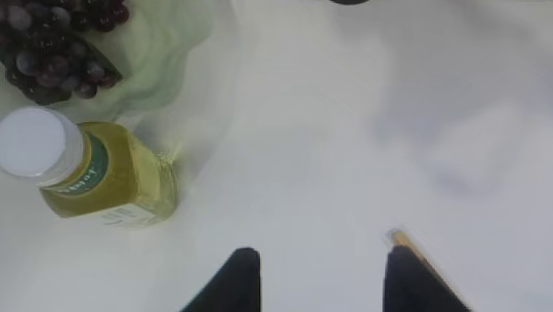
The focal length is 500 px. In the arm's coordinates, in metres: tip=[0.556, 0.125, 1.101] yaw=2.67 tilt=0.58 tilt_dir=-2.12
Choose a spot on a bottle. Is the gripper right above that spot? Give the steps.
Bottle: at (91, 166)
Going straight down, the gripper lands at: (296, 263)
Error right in the image ≈ -0.123 m
Error up in the image ≈ 0.055 m
Image right, in the arm's axes = (cos(yaw), sin(yaw)) = (cos(2.67), sin(2.67)) = (-0.891, 0.454)
Image up, in the arm's axes = (-sin(yaw), cos(yaw)) = (-0.454, -0.891)
Move = error right × image right + error up × image up = -0.123 × (-0.891, 0.454) + 0.055 × (-0.454, -0.891) = (0.085, -0.105) m
New position = tip + move = (0.556, 0.125) + (0.085, -0.105) = (0.641, 0.020) m
Length of the move = √(0.085² + (-0.105)²) = 0.135 m
Lined up (within 0.02 m)? 0.135 ≥ 0.02, so no
